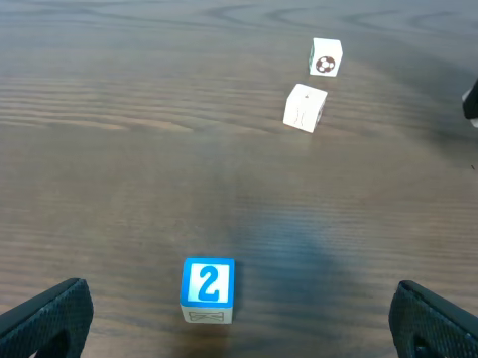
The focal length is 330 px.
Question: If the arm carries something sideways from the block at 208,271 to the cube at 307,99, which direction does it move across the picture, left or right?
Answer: right

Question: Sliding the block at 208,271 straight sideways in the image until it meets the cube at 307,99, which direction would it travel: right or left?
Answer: right

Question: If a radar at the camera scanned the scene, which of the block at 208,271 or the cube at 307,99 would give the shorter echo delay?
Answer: the block

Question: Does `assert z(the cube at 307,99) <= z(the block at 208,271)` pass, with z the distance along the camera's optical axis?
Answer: no

